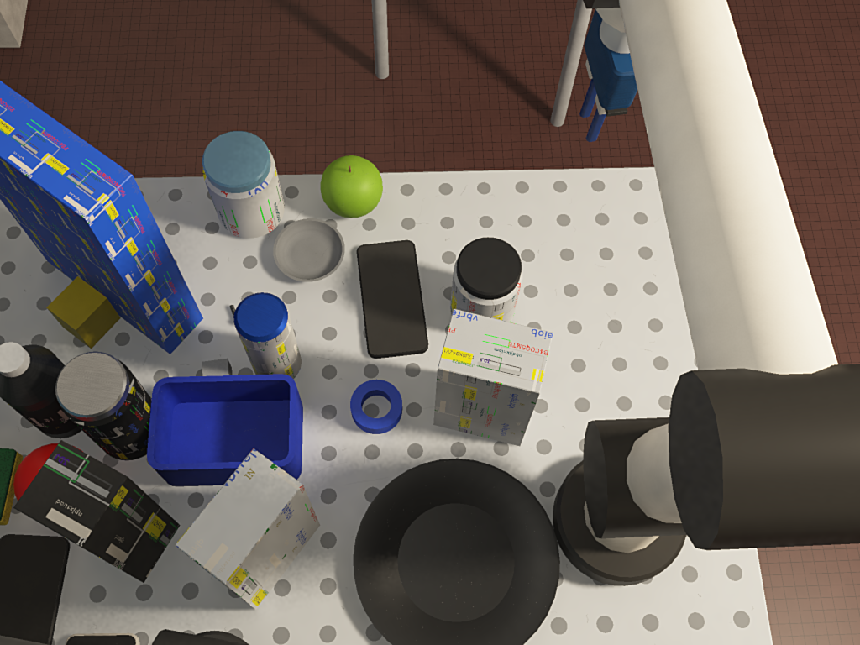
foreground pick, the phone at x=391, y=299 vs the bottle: the bottle
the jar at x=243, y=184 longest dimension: 4.9 in
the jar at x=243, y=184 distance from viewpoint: 40.3 in
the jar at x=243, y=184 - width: 2.9 in
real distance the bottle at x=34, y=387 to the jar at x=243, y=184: 11.5 in
